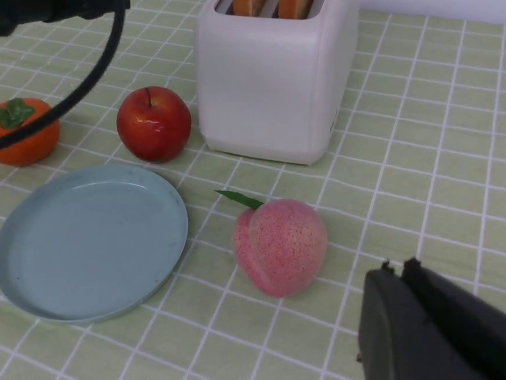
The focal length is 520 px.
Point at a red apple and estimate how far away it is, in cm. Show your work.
Pixel: (154, 115)
Opposite edges: (119, 107), (187, 140)
Apparent size = √((187 - 119)² + (140 - 107)²) = 76 px
True size ≈ 8.0 cm
Distance = focal length · true size / apparent size = 520 · 8.0 / 76 = 54.7 cm
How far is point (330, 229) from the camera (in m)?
0.489
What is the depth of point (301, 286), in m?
0.419
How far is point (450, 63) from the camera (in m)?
0.637
